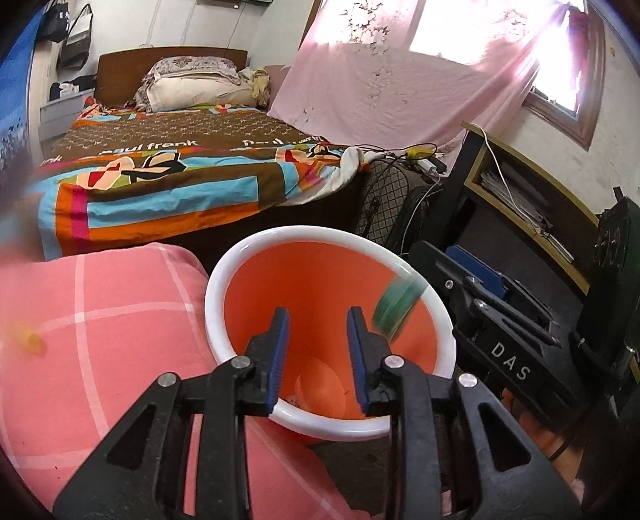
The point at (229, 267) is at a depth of 25 cm.
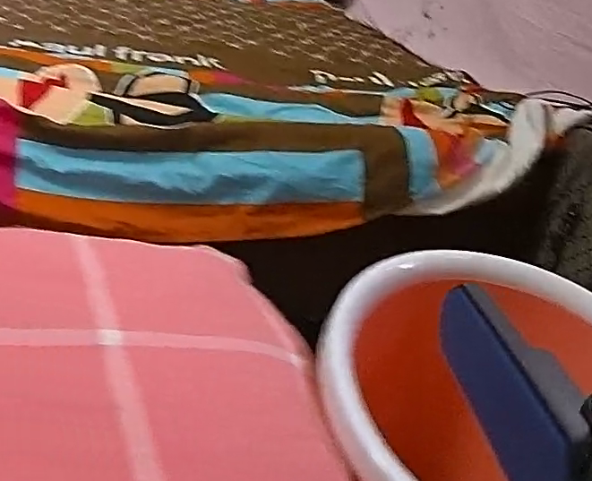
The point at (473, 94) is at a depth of 102 cm.
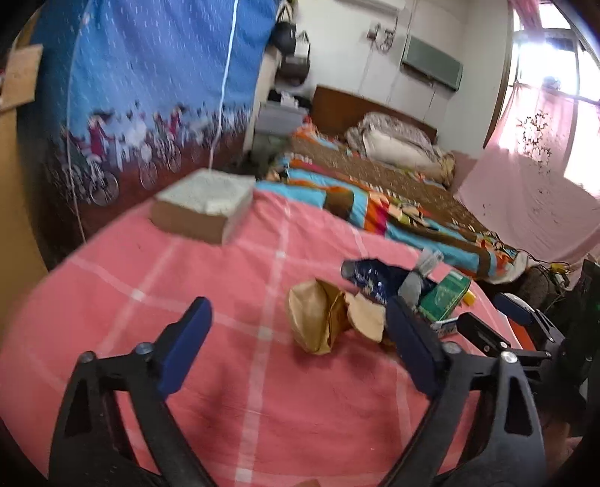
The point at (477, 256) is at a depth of 61 cm.
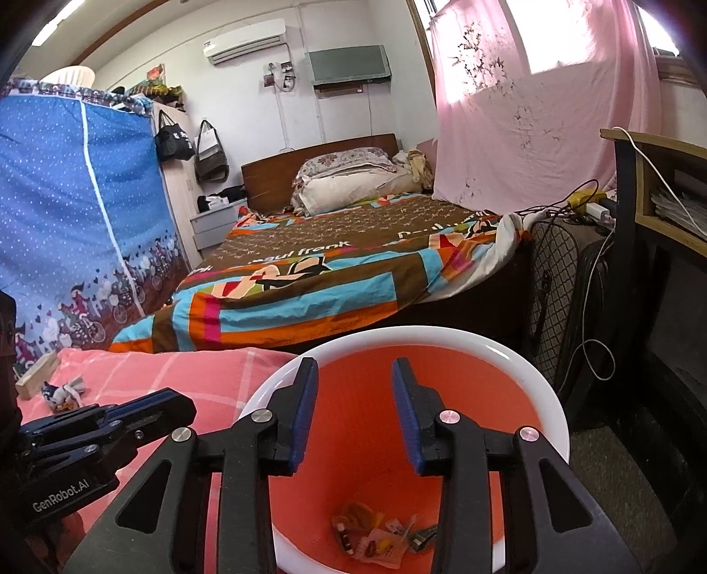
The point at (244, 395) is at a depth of 26 cm.
